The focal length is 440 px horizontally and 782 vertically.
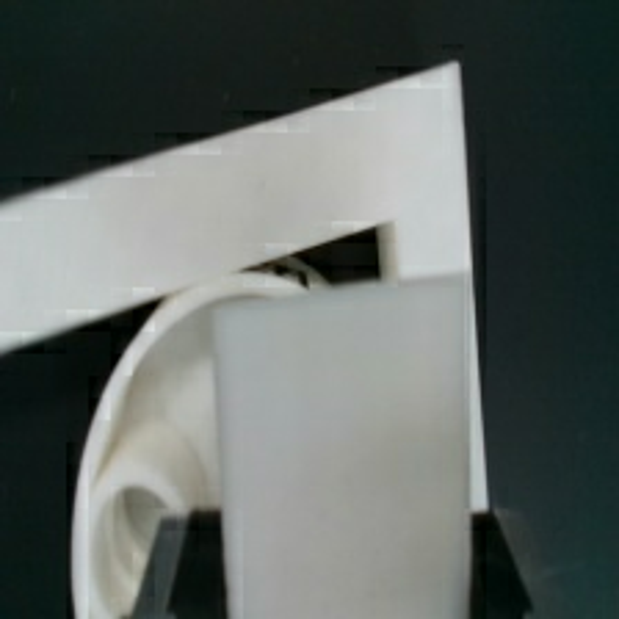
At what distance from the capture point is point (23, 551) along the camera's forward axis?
15.4 cm

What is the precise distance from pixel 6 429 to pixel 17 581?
33 mm

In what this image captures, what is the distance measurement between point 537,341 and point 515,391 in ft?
0.04

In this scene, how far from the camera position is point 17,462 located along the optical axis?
5.90 inches

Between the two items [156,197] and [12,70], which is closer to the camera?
[156,197]

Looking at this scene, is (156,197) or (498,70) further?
(498,70)

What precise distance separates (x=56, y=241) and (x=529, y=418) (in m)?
0.15

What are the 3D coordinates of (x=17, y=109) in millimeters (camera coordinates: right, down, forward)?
(-92, -34, 136)

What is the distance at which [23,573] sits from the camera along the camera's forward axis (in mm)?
155

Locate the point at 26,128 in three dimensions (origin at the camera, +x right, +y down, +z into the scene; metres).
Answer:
(-0.090, -0.031, 0.137)

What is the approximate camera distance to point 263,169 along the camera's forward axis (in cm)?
11.4

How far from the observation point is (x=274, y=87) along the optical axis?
0.14 m

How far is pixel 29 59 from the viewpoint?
0.14 metres

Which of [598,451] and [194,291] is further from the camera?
[598,451]

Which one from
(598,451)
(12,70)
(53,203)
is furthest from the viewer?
(598,451)

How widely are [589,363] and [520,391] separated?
1.00 inches

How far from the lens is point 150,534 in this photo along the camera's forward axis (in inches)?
5.77

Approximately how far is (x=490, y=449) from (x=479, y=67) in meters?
0.07

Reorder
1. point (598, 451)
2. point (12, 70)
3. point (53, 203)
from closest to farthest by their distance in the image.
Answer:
point (53, 203), point (12, 70), point (598, 451)

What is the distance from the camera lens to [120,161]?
140 millimetres

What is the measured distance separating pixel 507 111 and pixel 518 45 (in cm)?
1.2

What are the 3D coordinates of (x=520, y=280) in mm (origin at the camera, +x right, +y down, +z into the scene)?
(72, -5, 152)

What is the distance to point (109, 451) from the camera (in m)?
0.13
